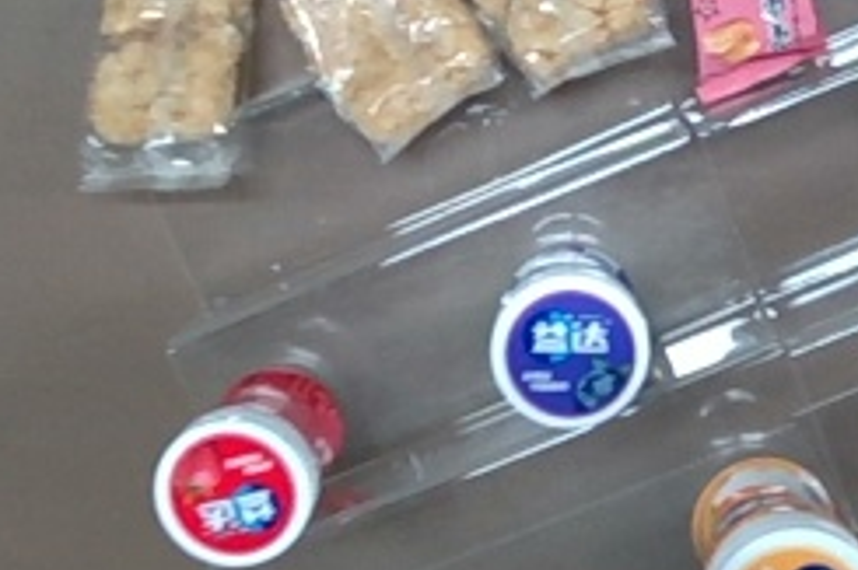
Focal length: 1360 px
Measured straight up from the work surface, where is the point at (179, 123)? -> Approximately 5.4 centimeters
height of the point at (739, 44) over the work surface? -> Approximately 6.3 centimeters
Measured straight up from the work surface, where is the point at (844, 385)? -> Approximately 0.0 centimeters
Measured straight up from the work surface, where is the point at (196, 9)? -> Approximately 3.4 centimeters
